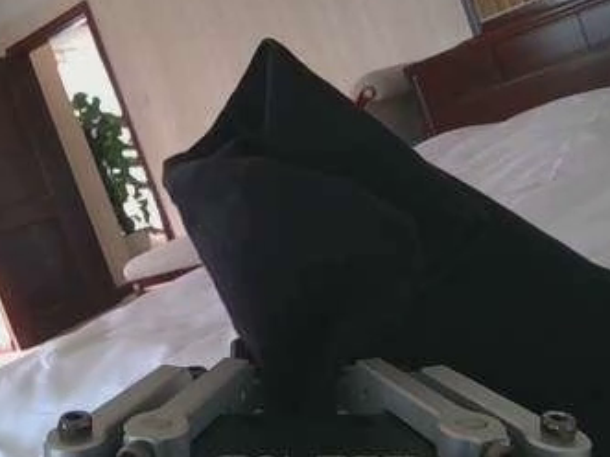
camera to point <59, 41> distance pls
about 5.02 m

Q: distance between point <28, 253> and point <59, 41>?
about 1.54 m

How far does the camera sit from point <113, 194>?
about 5.42 m

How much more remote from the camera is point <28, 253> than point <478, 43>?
about 1.81 m

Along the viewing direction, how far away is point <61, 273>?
about 5.16 m

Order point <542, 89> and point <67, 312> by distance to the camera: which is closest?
point <542, 89>

